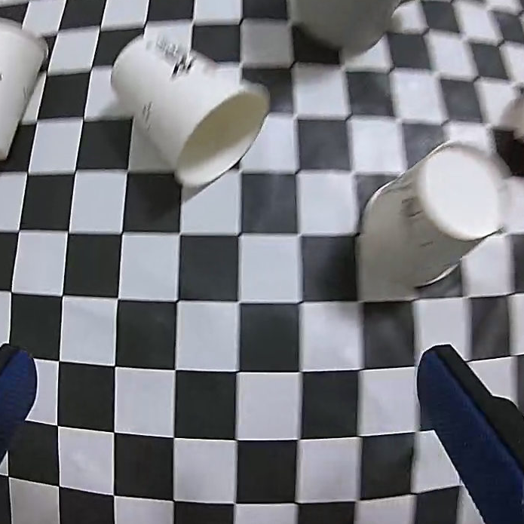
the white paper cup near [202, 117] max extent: 10.4 cm
